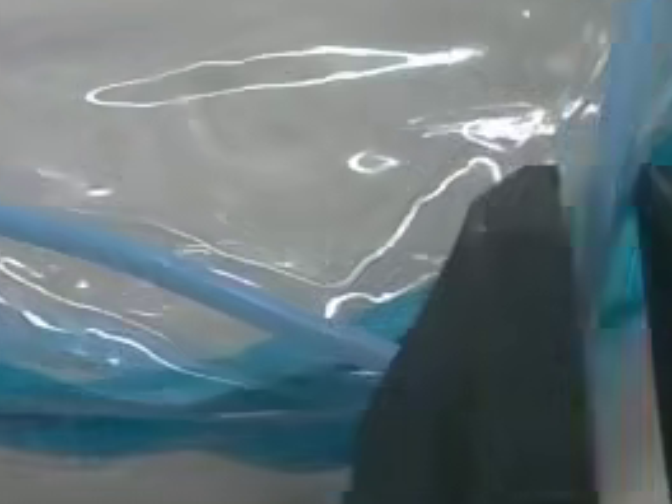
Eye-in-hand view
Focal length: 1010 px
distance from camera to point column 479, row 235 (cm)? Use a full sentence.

Point column 479, row 235 sits 7.5 cm from the camera.

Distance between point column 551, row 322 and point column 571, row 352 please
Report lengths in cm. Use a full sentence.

The actual distance between point column 551, row 322 and point column 571, row 352 is close to 0.3 cm.

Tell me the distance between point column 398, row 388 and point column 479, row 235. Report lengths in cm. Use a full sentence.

From point column 398, row 388 to point column 479, row 235 it is 1.5 cm.

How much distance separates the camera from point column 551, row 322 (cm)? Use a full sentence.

The camera is separated from point column 551, row 322 by 6.7 cm.

